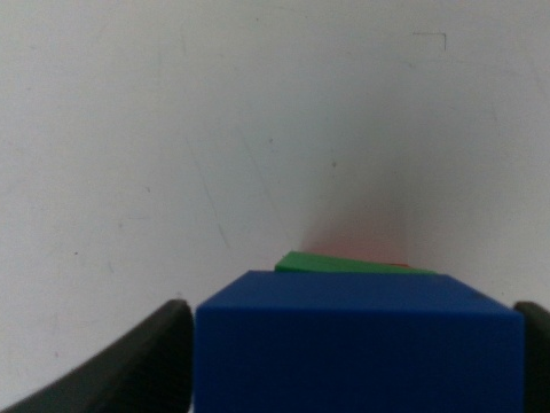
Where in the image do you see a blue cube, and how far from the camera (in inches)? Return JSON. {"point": [358, 344], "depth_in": 4.0}
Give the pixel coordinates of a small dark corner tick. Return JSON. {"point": [445, 34]}
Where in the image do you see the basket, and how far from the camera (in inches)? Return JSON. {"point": null, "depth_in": null}
